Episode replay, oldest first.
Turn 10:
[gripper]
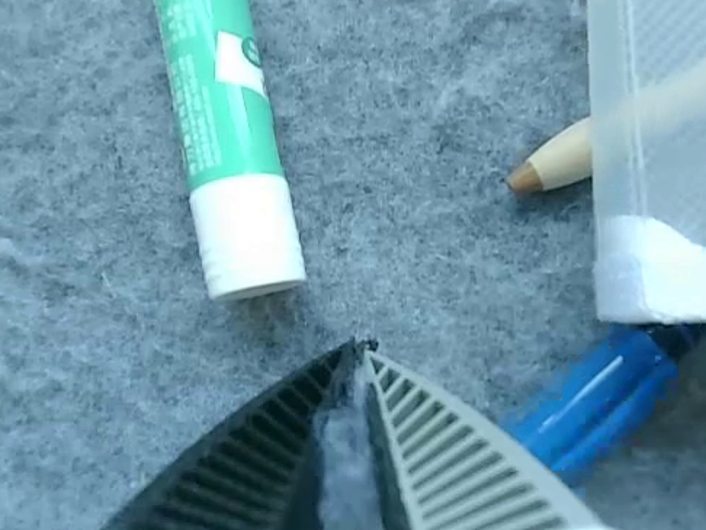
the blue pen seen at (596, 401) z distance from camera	122 mm
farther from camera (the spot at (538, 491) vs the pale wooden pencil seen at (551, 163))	the pale wooden pencil seen at (551, 163)
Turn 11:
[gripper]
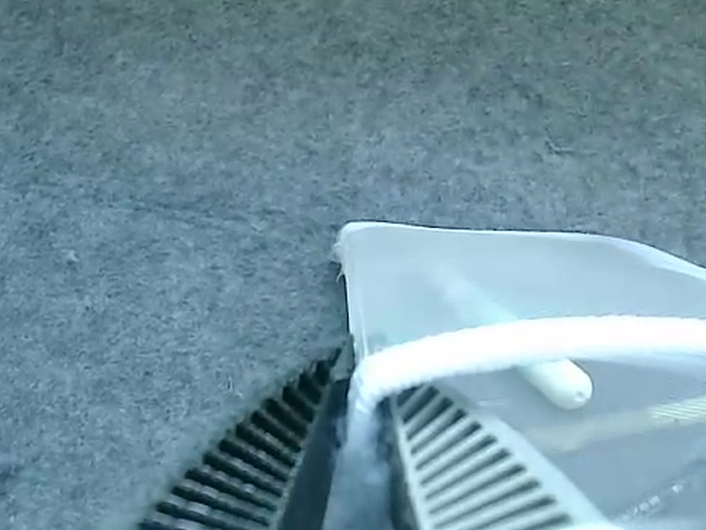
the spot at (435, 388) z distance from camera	118 mm
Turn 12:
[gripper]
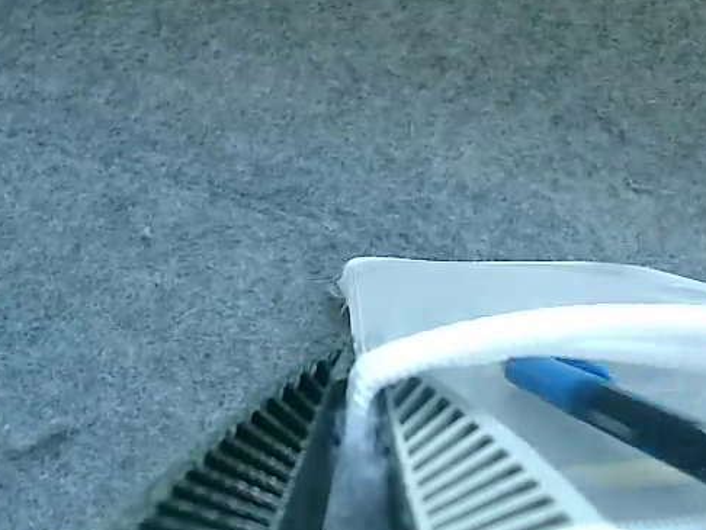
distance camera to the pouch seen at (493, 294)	296 mm
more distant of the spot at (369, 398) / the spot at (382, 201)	the spot at (382, 201)
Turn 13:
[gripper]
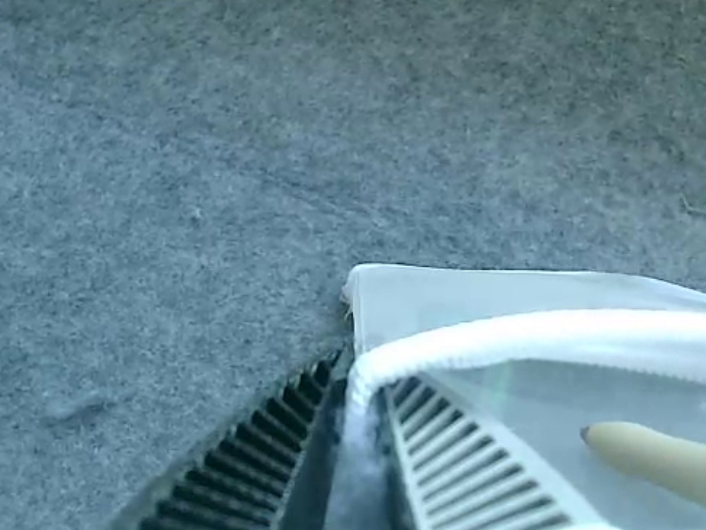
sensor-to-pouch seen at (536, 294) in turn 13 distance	301 mm
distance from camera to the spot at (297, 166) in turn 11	332 mm
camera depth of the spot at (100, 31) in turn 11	365 mm
